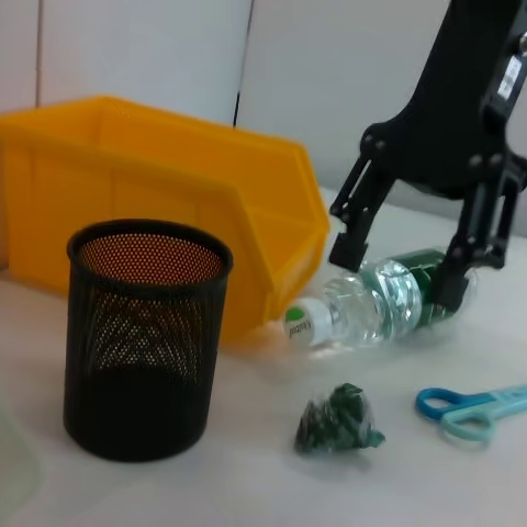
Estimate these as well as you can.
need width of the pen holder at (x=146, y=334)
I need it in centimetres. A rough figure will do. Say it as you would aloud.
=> eight centimetres
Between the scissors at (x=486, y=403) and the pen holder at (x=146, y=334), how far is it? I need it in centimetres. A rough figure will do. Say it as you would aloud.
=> twenty-four centimetres
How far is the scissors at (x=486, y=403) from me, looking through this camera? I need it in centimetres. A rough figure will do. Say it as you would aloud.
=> forty-three centimetres
